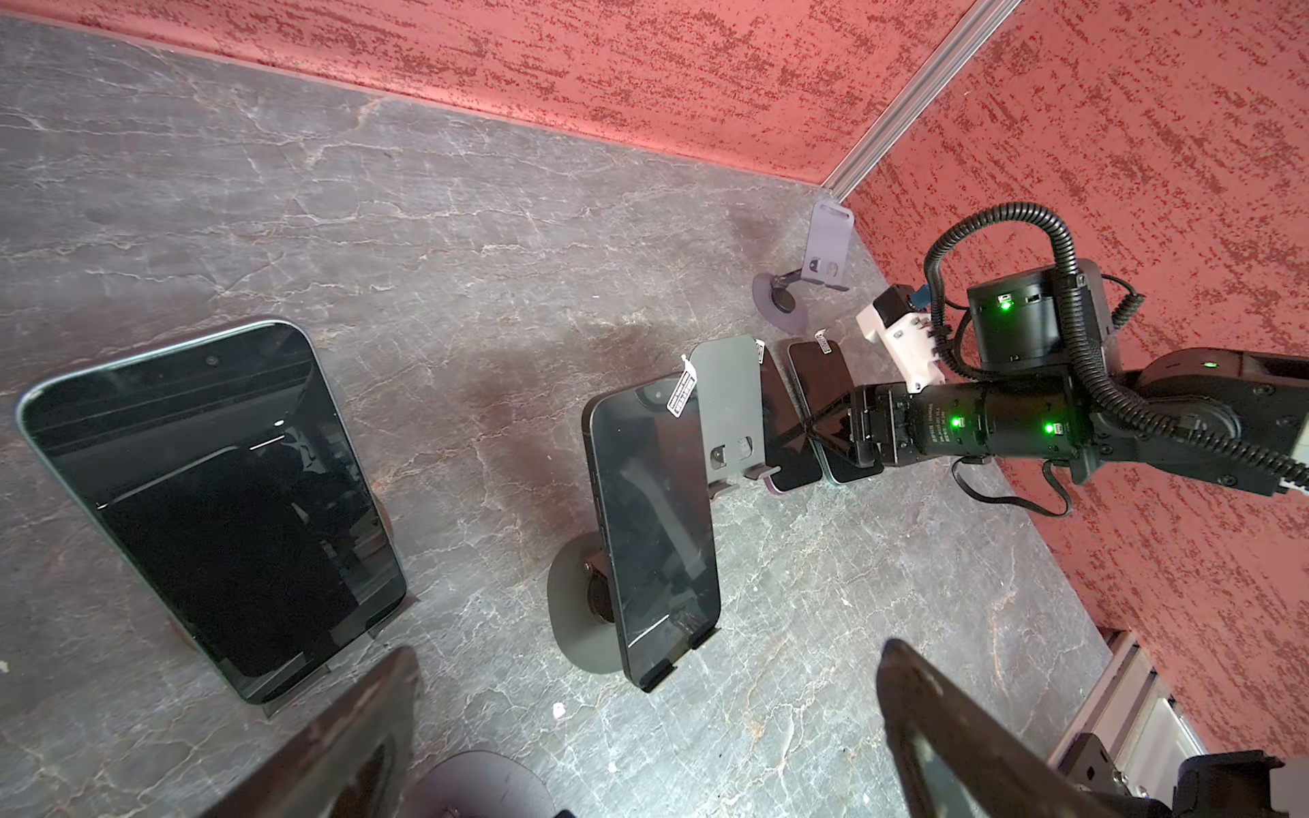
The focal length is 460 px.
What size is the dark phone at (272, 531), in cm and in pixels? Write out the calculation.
True size: about 14.3 cm
Endpoints: (142, 354), (352, 640)
Apparent size = sqrt((352 - 142)^2 + (640 - 354)^2) = 355 px
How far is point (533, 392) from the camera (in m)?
0.352
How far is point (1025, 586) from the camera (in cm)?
52.6
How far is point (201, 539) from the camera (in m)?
0.161
